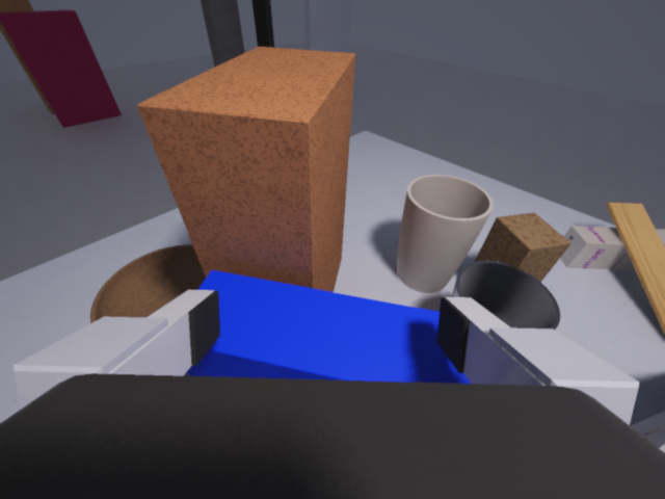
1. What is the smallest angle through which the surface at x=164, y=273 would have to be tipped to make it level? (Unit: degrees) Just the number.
35
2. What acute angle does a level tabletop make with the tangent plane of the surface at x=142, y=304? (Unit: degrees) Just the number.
25
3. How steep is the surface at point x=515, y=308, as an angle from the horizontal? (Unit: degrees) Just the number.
83
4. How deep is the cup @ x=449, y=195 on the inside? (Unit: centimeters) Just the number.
11.5
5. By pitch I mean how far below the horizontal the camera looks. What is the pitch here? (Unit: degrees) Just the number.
43
